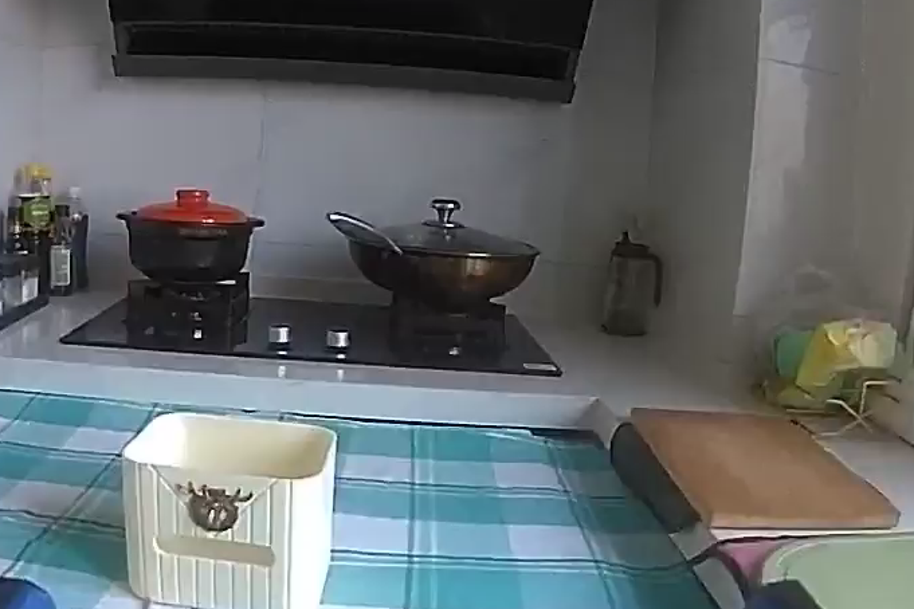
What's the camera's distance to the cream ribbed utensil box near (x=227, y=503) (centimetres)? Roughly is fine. 61 centimetres.
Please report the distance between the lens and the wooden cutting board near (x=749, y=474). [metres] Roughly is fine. 0.79 metres.
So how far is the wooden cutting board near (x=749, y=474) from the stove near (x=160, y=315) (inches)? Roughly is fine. 36 inches.
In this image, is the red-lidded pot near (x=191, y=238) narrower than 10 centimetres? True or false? False.
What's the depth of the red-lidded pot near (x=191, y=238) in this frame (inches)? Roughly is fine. 51 inches.
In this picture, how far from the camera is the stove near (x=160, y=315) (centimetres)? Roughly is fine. 131 centimetres.
